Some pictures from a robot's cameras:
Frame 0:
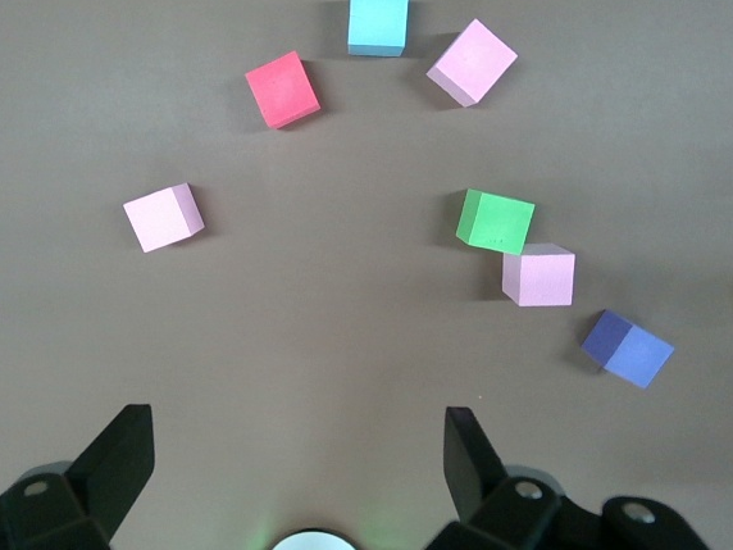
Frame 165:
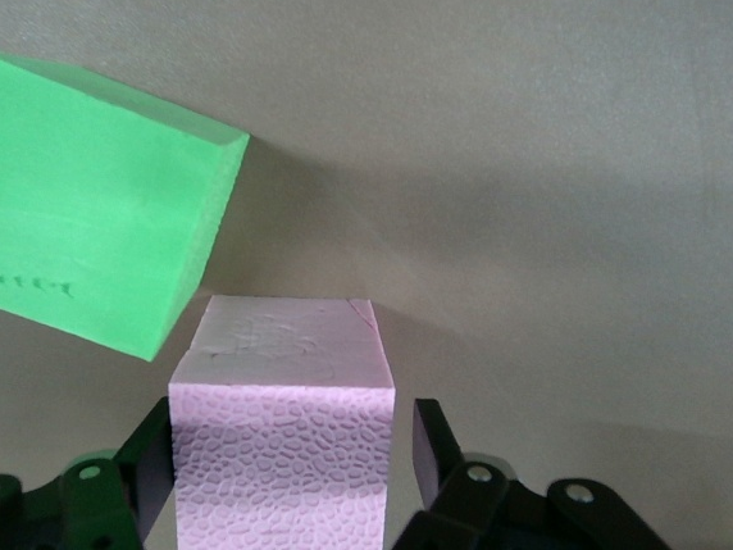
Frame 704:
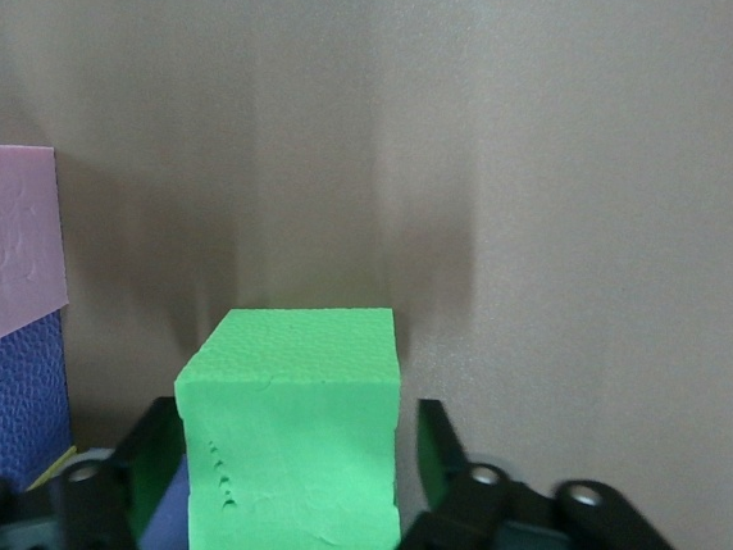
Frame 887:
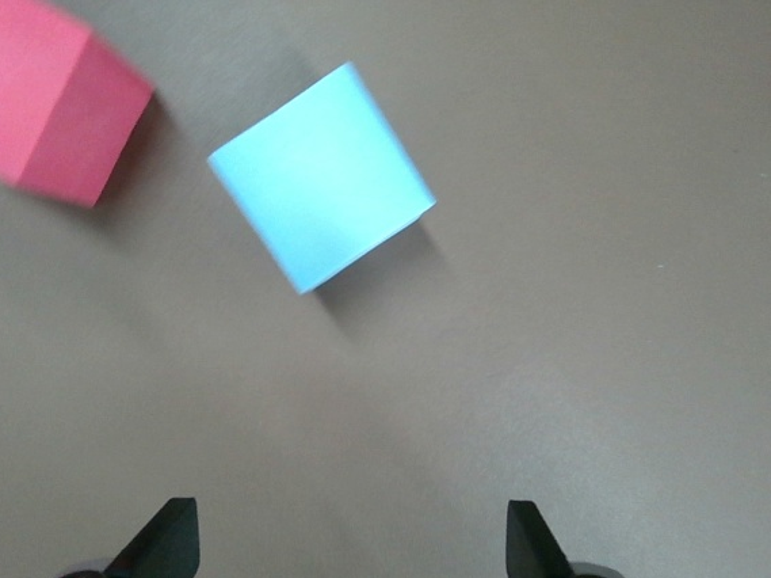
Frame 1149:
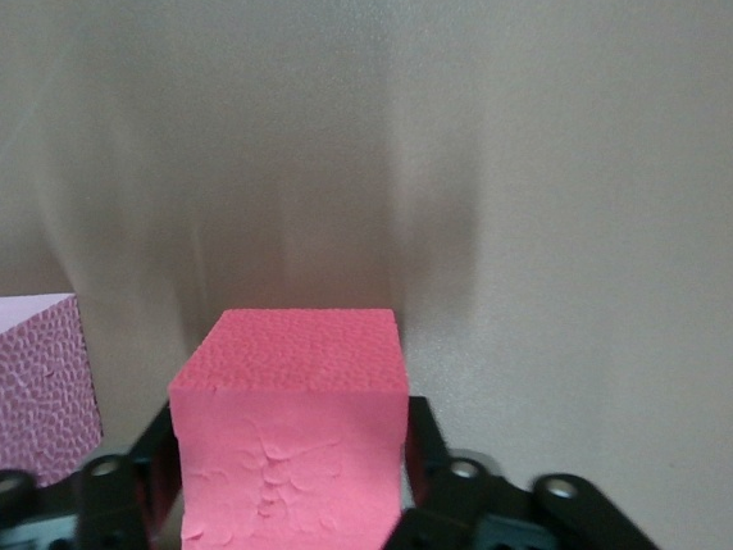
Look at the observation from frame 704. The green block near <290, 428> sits 1.8 inches from the gripper's fingertips.
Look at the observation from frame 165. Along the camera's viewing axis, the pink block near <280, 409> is 5.0 inches out.
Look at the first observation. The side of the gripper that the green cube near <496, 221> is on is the right.
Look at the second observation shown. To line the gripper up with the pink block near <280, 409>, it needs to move 0.1 inches to the left.
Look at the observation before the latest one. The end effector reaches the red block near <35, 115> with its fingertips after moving 4.5 inches to the left, 5.4 inches up and 1.3 inches forward.
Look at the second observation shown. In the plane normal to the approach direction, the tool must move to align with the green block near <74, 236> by 2.0 inches to the left and 2.7 inches up.
